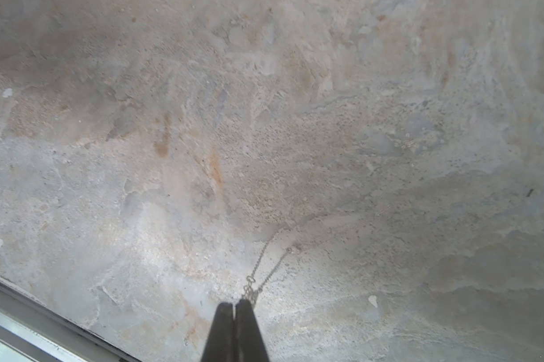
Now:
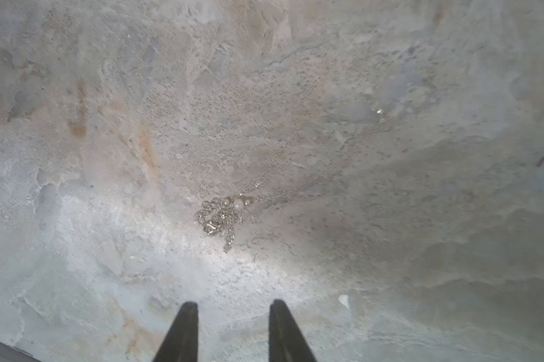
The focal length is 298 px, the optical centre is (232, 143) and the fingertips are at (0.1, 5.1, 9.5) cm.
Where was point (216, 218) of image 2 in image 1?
[268, 225]
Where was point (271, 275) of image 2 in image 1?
[312, 275]
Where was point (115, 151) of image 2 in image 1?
[190, 168]
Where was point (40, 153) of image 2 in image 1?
[129, 167]
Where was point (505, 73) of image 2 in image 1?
[497, 123]
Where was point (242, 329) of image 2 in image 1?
[286, 322]
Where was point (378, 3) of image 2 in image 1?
[398, 68]
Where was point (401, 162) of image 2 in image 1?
[419, 187]
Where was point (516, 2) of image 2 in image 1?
[503, 73]
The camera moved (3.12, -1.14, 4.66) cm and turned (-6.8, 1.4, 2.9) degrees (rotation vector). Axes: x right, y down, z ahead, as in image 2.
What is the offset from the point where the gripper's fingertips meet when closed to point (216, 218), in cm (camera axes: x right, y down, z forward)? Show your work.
Same point in image 1: (268, 225)
Lens distortion: small
With the camera's turn undone = (268, 225) rotated by (6.8, -1.4, -2.9) degrees = (263, 186)
Disparity in x = 263 − 216 = 47 px
Pixels from centre = 263 − 232 = 31 px
Depth = (focal length × move right − pixels from centre × move ahead) ÷ disparity = (298 × 3.12 − 31 × 4.66) ÷ 47 = (929.76 − 144.46) ÷ 47 = 785.3 ÷ 47 = 16.7 cm
Right of the camera ≈ -0.9 cm
Down from the camera ≈ 3.9 cm
From the fingertips = (right, down, depth) − fingertips = (-0.9, 3.9, 16.7) − (0.1, 5.1, 9.5) = (-1.0, -1.2, 7.2) cm
Would the fingertips close on that exact spot? no
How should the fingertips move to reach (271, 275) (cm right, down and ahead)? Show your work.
Same point in image 1: (312, 275)
Lens distortion: small
With the camera's turn undone = (312, 275) rotated by (6.8, -1.4, -2.9) degrees = (306, 230)
Disparity in y = 230 − 275 = -45 px
Pixels from centre = 230 − 143 = 87 px
Depth = (focal length × move down − pixels from centre × move ahead) ÷ disparity = (298 × (-1.14) − 87 × 4.66) ÷ (-45) = (-339.72 − 405.42) ÷ (-45) = -745.14 ÷ (-45) = 16.6 cm
Right of the camera ≈ 2.2 cm
Down from the camera ≈ 6.8 cm
From the fingertips = (right, down, depth) − fingertips = (2.2, 6.8, 16.6) − (0.1, 5.1, 9.5) = (2.1, 1.7, 7.1) cm
Would the fingertips close on that exact spot? no
